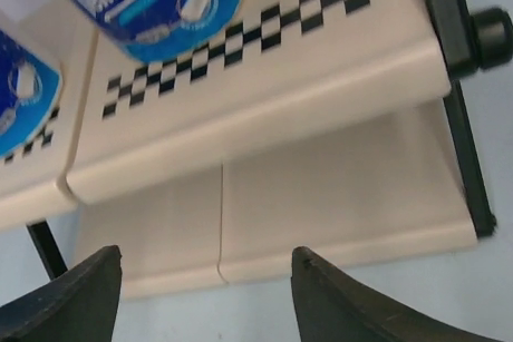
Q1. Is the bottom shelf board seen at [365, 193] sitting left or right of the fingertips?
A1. Right.

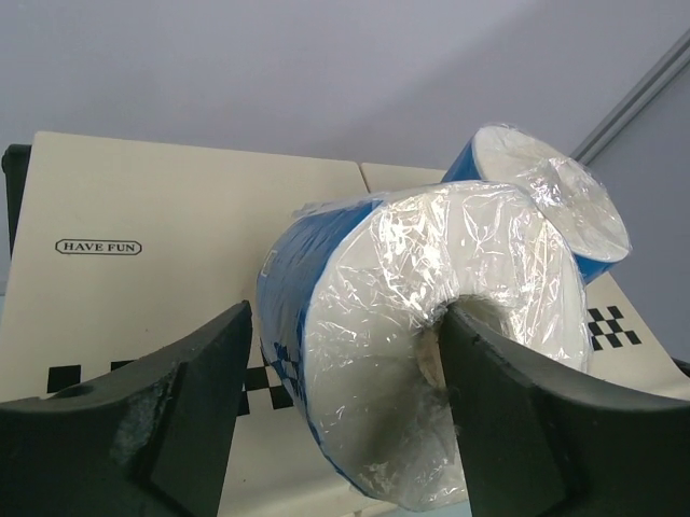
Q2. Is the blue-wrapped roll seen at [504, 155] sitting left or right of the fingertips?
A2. Right.

